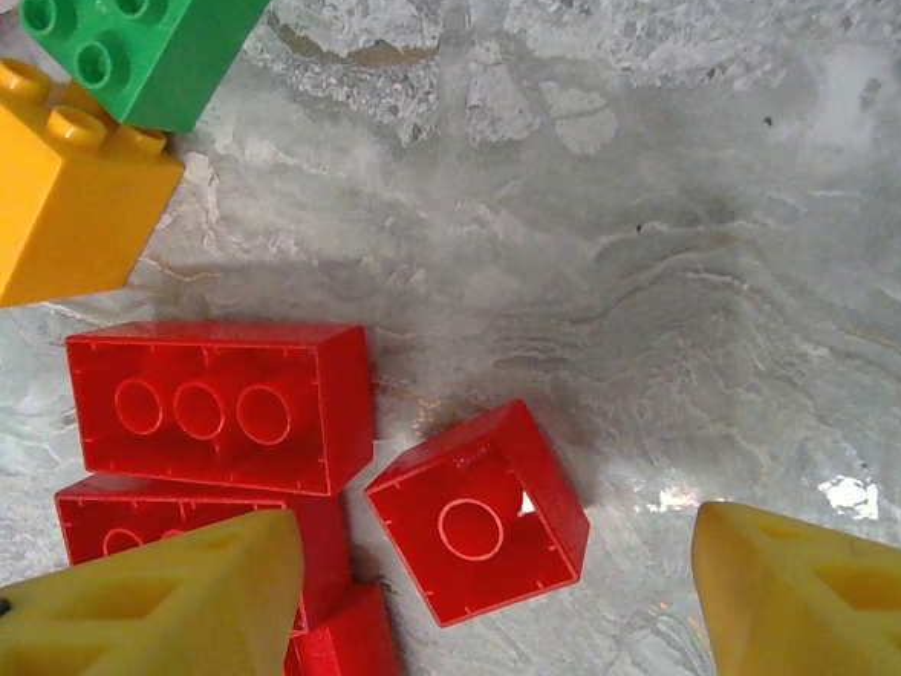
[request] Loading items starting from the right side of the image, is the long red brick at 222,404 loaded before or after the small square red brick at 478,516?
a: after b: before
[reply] a
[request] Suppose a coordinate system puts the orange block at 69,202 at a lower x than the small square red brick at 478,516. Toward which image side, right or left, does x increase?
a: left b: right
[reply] b
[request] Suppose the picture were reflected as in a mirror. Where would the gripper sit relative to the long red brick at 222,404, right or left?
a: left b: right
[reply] a
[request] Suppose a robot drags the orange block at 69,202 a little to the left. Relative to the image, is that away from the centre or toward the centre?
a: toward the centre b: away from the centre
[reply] b
